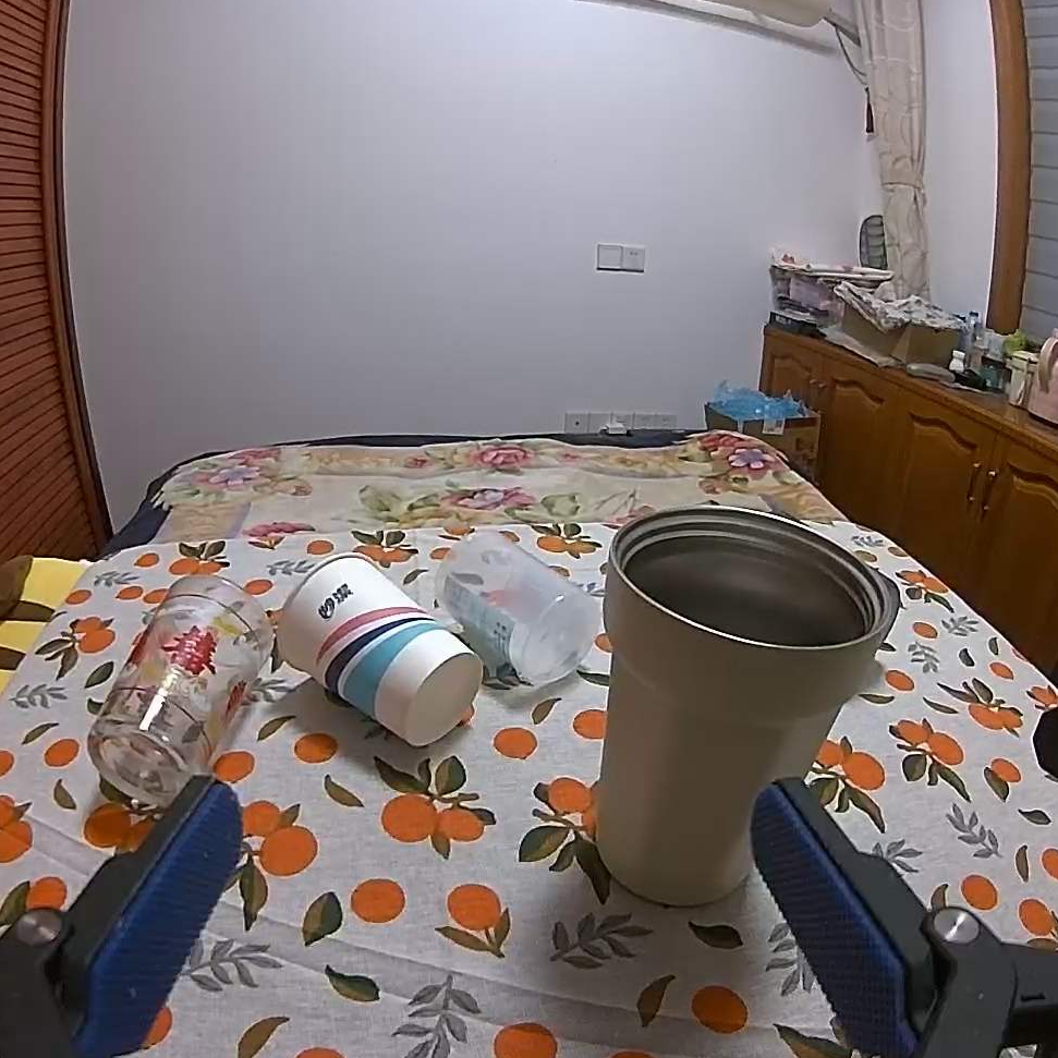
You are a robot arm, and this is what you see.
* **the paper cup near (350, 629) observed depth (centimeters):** 30.2
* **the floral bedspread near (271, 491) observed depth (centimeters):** 122.6
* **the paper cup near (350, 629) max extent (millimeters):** 99
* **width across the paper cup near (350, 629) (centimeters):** 5.6
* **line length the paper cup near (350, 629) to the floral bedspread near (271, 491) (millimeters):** 1018
